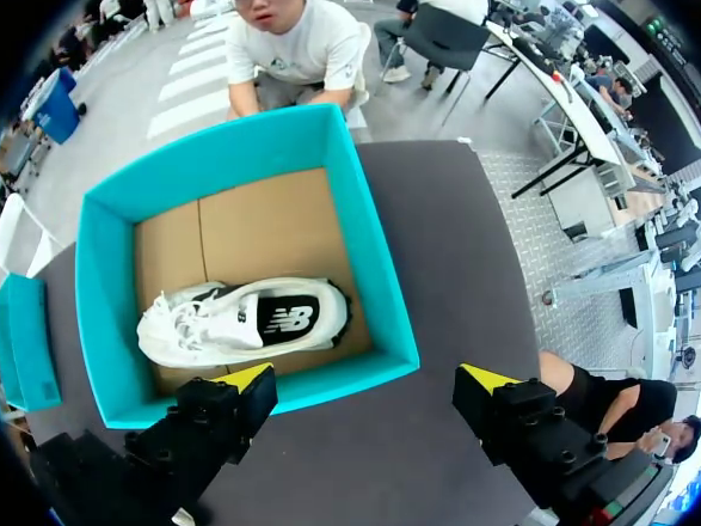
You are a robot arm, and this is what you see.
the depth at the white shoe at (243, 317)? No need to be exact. The camera sees the white shoe at (243, 317) at a depth of 0.22 m.
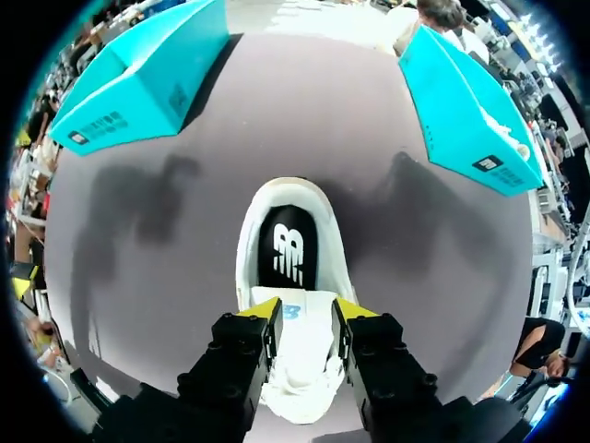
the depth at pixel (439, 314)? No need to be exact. The camera sees pixel (439, 314) at a depth of 0.25 m.
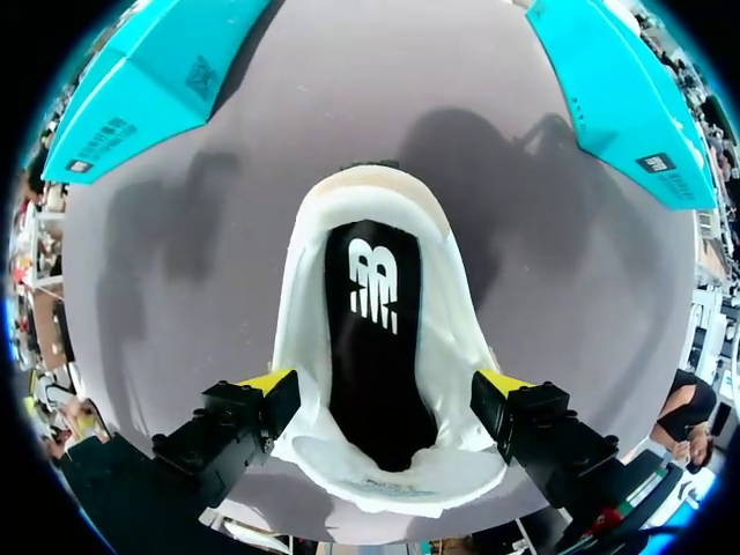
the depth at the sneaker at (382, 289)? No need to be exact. The camera sees the sneaker at (382, 289) at a depth of 0.15 m.
